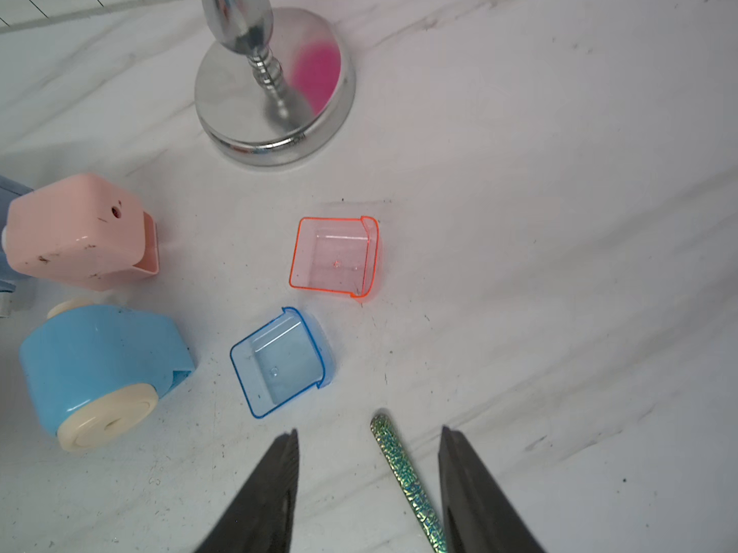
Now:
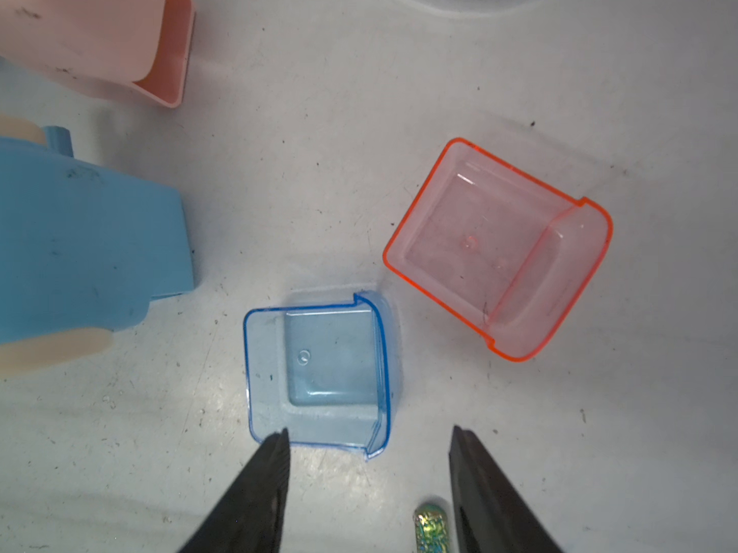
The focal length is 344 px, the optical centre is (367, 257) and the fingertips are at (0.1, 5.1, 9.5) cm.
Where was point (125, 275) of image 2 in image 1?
[157, 356]
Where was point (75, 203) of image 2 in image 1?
[126, 324]
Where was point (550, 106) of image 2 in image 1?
[346, 189]
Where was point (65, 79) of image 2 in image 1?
[92, 282]
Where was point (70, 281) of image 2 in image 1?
[135, 359]
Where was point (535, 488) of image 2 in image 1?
[424, 370]
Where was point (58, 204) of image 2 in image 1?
[120, 325]
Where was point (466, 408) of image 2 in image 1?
[372, 349]
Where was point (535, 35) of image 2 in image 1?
[328, 164]
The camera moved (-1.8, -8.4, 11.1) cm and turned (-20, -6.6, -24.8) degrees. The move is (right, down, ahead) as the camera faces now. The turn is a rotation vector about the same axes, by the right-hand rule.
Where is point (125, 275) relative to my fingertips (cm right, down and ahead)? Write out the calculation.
Same point in image 1: (157, 356)
Lens distortion: small, but non-square pixels can throw off triangulation
Depth: about 13.1 cm
Right of the camera = (x - centre x) * depth / focal length = (125 - 367) * 13.1 / 344 = -9.2 cm
Down from the camera = (y - centre y) * depth / focal length = (275 - 257) * 13.1 / 344 = 0.7 cm
From the fingertips = (right, down, depth) - fingertips = (-9.2, 0.7, 13.1) - (0.1, 5.1, 9.5) = (-9.3, -4.4, 3.6) cm
Between the fingers? no
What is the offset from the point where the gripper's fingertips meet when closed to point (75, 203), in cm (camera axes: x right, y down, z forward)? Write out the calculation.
Same point in image 1: (126, 324)
Lens distortion: small
Without the rotation = (126, 324) rotated by (20, 6.6, 24.8) degrees = (191, 109)
Disparity in x = 191 - 75 = 116 px
Pixels from centre = 191 - 367 = -176 px
Depth = (focal length * move right - pixels from centre * move ahead) / disparity = (344 * (-1.8) - (-176) * 11.1) / 116 = (-619.2 - (-1953.6)) / 116 = 1334.4 / 116 = 11.5 cm
Right of the camera = (x - centre x) * depth / focal length = (75 - 367) * 11.5 / 344 = -9.8 cm
Down from the camera = (y - centre y) * depth / focal length = (203 - 257) * 11.5 / 344 = -1.8 cm
From the fingertips = (right, down, depth) - fingertips = (-9.8, -1.8, 11.5) - (0.1, 5.1, 9.5) = (-9.9, -6.9, 2.0) cm
Between the fingers? no
